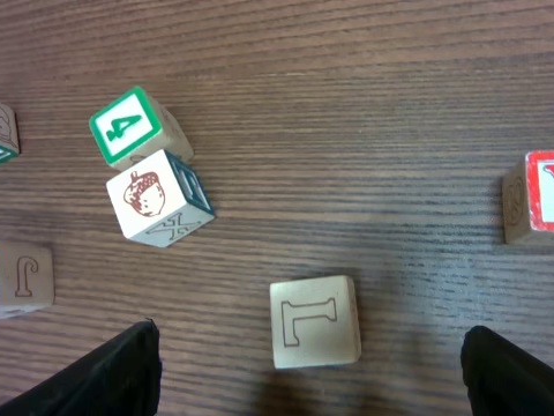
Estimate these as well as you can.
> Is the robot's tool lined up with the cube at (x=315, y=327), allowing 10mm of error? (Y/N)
N
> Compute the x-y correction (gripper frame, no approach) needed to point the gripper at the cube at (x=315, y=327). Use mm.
Left 2mm and down 24mm
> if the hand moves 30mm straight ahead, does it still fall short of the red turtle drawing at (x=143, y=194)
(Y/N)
Y
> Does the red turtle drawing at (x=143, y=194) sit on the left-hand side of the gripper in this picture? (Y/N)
Y
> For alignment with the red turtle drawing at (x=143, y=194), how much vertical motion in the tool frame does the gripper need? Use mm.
Up 9mm
